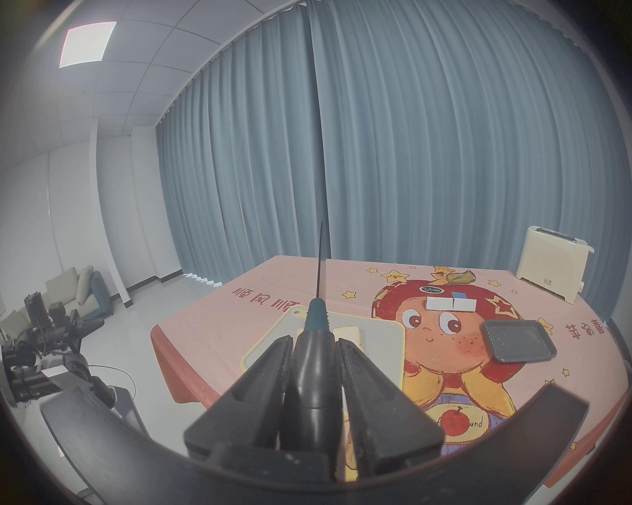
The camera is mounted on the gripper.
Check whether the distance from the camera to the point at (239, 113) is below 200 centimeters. Yes.
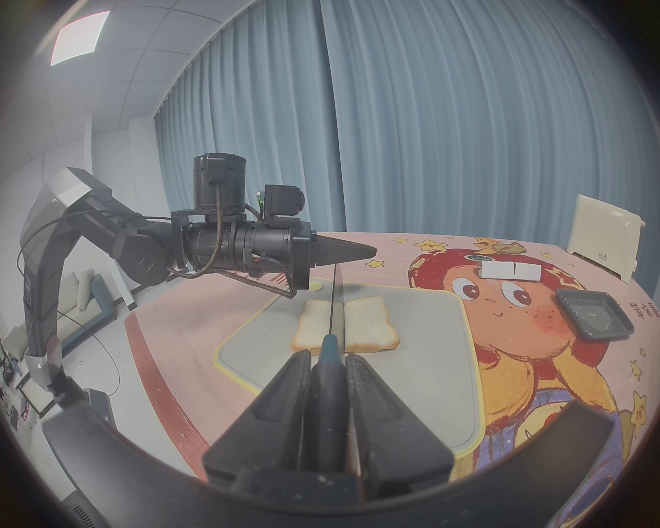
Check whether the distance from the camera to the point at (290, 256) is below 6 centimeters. No.
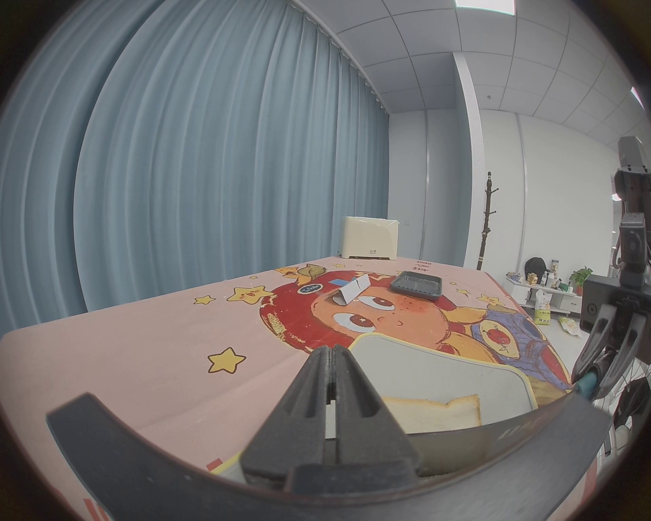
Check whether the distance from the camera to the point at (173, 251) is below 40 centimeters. No.
